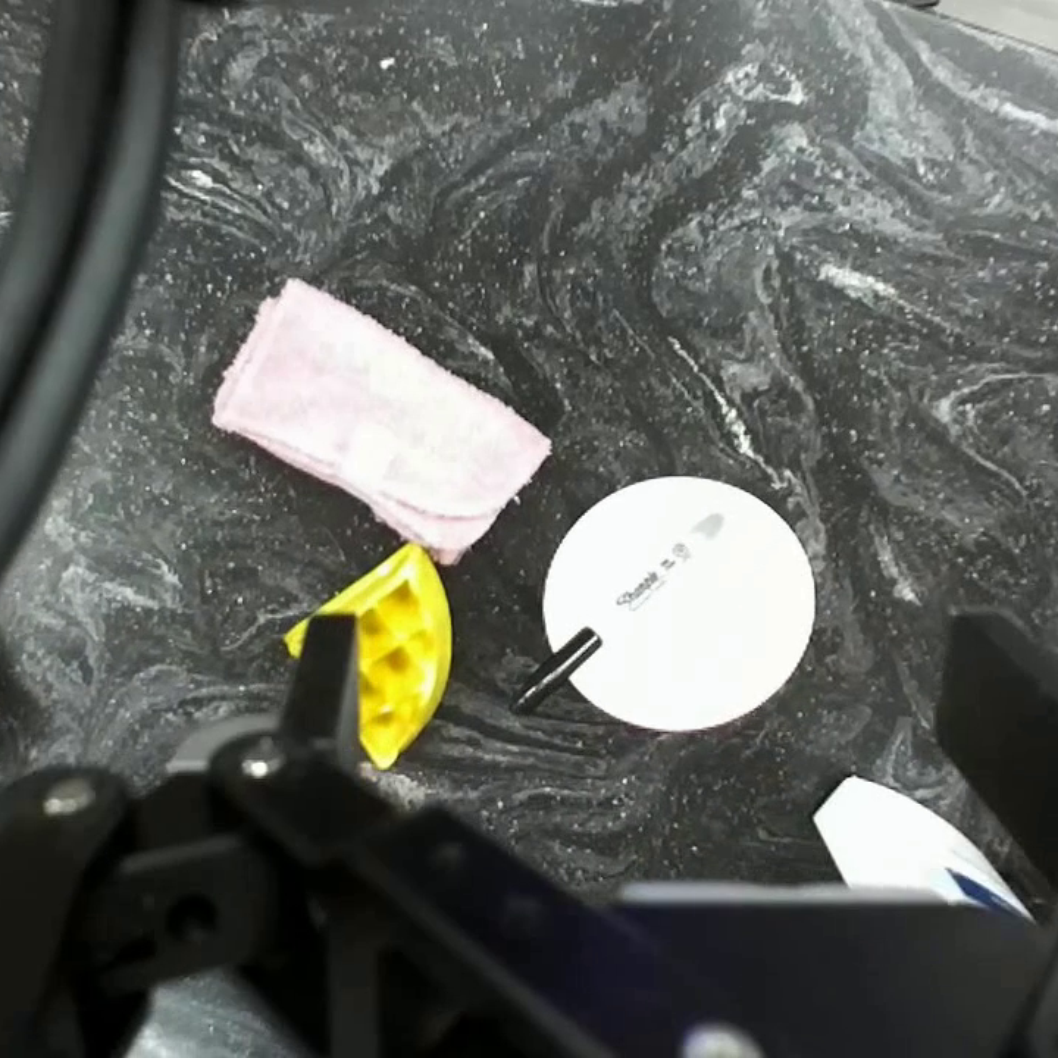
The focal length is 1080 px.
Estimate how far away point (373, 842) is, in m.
0.093
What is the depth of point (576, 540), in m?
0.481
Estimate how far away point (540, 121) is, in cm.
48.5
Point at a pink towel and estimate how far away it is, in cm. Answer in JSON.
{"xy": [335, 394], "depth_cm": 49.7}
